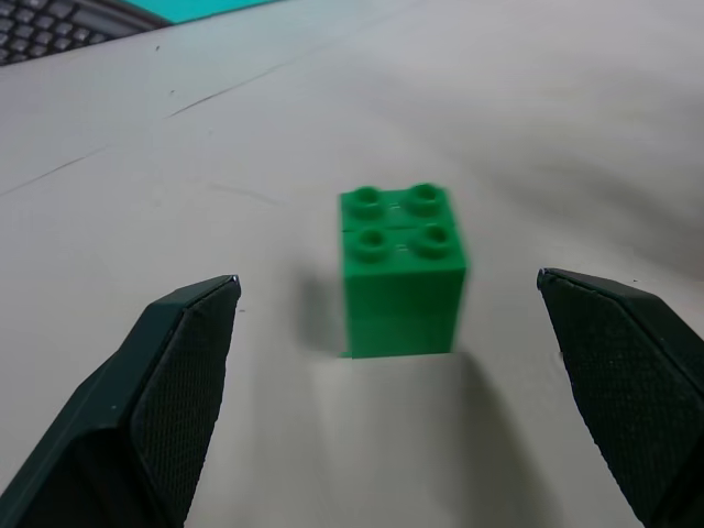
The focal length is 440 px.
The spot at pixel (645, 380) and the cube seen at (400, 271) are 5.1 centimeters apart.
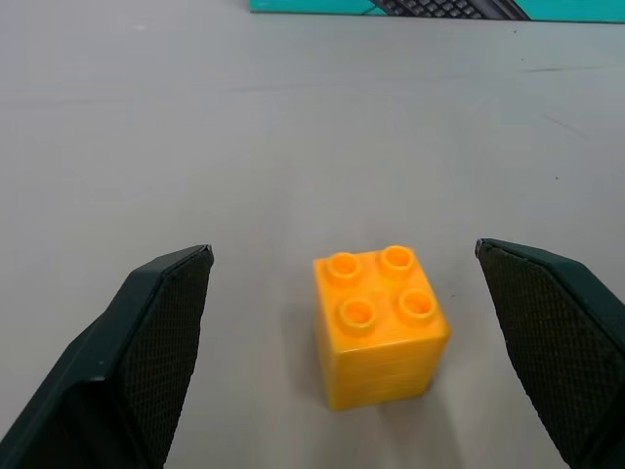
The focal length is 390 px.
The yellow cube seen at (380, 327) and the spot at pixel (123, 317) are 6.6 centimeters apart.
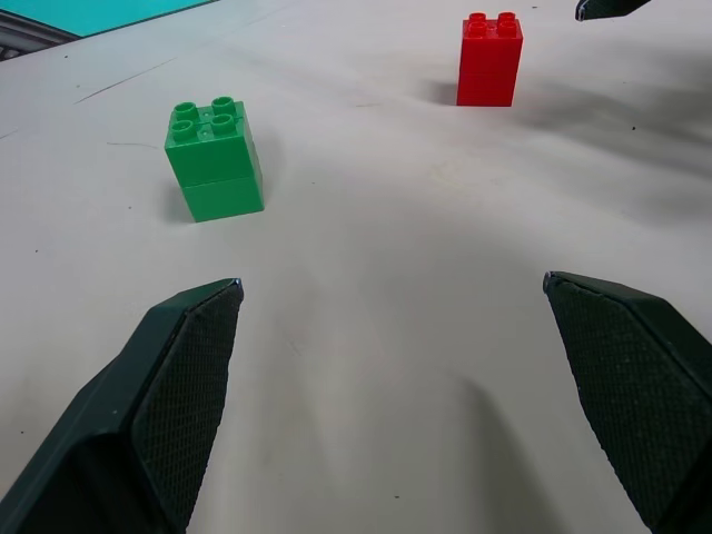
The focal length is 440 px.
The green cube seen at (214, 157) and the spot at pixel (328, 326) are 8.1 centimeters apart.
